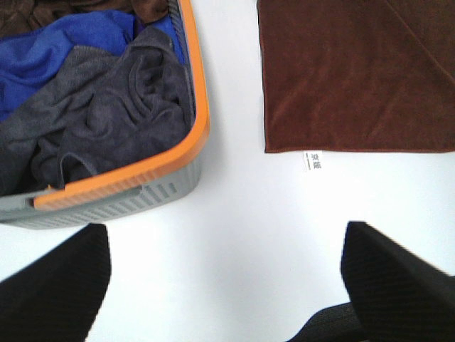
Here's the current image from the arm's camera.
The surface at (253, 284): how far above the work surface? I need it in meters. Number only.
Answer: 0.000
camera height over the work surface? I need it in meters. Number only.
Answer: 0.443
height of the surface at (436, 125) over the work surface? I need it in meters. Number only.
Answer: 0.000
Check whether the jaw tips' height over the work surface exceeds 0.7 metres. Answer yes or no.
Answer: No.
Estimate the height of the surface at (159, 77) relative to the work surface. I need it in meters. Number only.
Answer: 0.083
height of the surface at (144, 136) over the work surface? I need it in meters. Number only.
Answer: 0.099
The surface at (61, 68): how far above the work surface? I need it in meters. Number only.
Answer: 0.089
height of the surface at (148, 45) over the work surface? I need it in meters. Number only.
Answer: 0.081
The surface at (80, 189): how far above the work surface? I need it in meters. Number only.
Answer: 0.191
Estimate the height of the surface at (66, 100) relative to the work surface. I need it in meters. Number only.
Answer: 0.090
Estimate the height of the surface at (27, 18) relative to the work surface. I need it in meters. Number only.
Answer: 0.075
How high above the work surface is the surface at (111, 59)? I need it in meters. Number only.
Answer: 0.074
